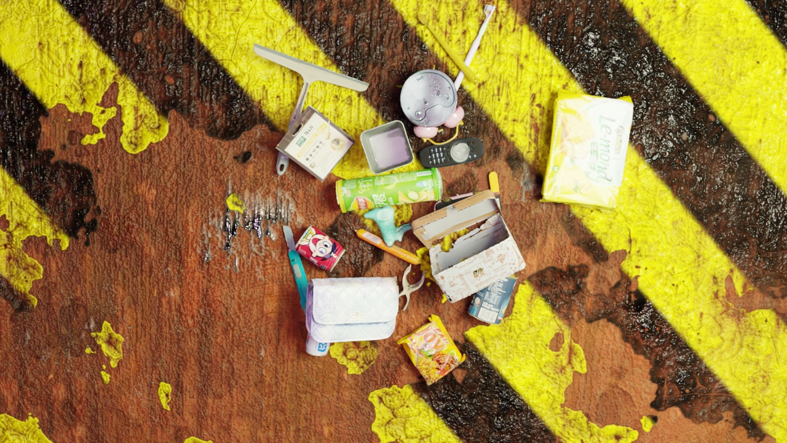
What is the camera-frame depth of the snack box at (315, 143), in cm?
118.3
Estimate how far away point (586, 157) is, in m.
1.134
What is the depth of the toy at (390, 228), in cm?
122.3
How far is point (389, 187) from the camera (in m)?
1.159
